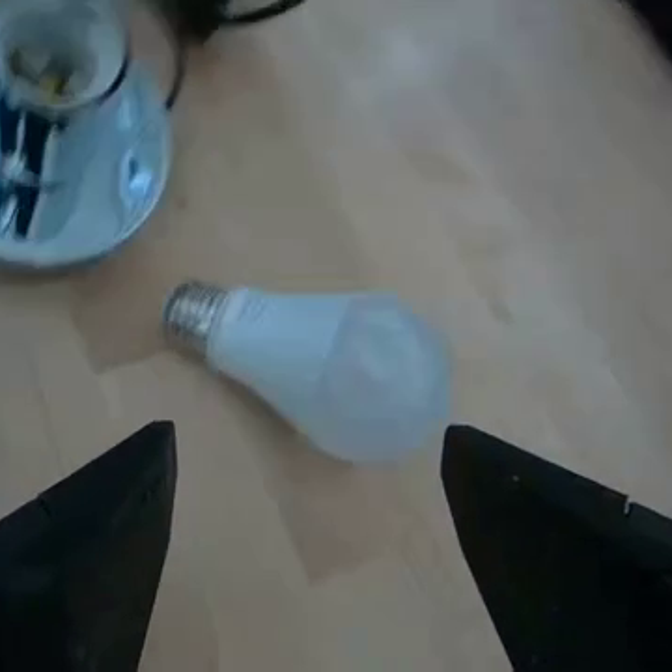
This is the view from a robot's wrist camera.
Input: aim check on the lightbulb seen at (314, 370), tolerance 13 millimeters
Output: No
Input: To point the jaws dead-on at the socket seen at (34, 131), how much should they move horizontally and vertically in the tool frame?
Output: Left by 8.6 centimeters / up by 5.0 centimeters
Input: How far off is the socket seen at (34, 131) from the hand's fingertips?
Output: Approx. 16.0 centimeters
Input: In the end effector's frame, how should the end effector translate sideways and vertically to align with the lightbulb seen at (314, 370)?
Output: Right by 1.0 centimeters / down by 2.3 centimeters
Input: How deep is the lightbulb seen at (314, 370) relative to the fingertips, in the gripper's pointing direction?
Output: Approx. 8.5 centimeters
